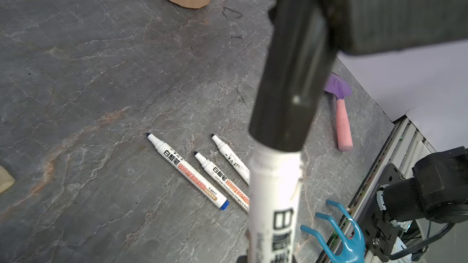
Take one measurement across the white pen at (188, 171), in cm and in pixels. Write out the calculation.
Real size ≈ 12.6 cm
Endpoints: (146, 133), (226, 207)
Apparent size = √((226 − 146)² + (207 − 133)²) = 109 px
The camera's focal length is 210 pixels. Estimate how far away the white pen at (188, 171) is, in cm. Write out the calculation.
Depth = focal length × real size ÷ apparent size = 210 × 12.6 ÷ 109 = 24.3 cm
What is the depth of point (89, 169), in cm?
21.4
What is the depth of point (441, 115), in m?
0.544
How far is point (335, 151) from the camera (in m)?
0.393
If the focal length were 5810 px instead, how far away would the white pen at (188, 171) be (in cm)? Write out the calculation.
Depth = focal length × real size ÷ apparent size = 5810 × 12.6 ÷ 109 = 671.6 cm
